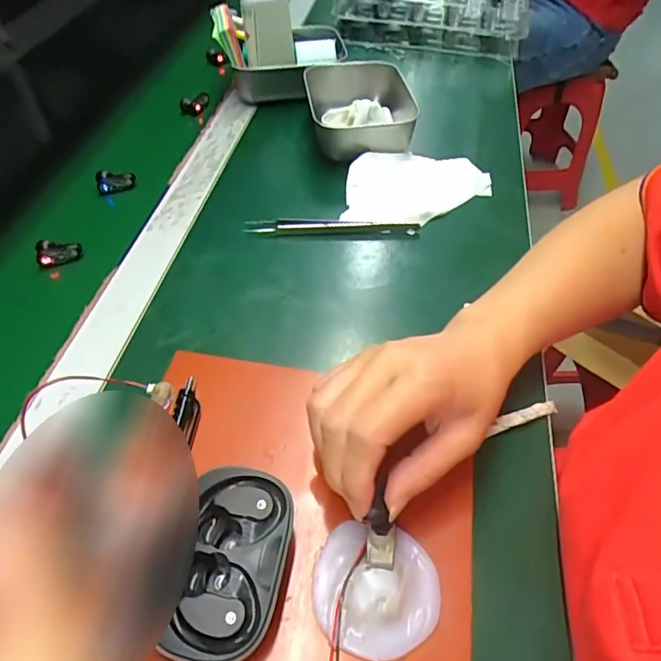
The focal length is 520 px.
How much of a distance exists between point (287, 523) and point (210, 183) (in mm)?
348

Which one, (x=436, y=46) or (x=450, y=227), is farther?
(x=436, y=46)

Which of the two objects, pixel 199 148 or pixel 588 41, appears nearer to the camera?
pixel 199 148

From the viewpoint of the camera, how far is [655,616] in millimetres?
207

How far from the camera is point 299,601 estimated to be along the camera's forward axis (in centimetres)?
25.9

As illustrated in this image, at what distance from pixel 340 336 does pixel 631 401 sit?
19.0cm

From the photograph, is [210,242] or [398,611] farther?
[210,242]

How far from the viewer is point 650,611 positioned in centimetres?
20.9

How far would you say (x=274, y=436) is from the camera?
31.8 centimetres

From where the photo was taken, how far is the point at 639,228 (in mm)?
354

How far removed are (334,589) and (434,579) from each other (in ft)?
0.167

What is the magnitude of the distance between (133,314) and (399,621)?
0.908 ft

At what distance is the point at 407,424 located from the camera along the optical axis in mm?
240

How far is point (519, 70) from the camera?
1.229m

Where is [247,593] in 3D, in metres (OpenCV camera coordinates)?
(-0.038, 0.119, 0.237)

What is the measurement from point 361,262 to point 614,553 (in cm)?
27.2

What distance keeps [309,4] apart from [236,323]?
0.646m

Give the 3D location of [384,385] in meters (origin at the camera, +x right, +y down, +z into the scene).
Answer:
(0.026, 0.026, 0.252)

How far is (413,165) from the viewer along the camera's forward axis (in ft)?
1.626

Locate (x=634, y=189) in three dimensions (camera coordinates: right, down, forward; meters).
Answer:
(0.215, -0.100, 0.370)

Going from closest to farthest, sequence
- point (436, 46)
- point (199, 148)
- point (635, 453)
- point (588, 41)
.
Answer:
point (635, 453), point (199, 148), point (436, 46), point (588, 41)

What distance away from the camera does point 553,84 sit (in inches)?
53.72

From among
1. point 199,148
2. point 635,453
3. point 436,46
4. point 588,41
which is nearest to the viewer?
point 635,453
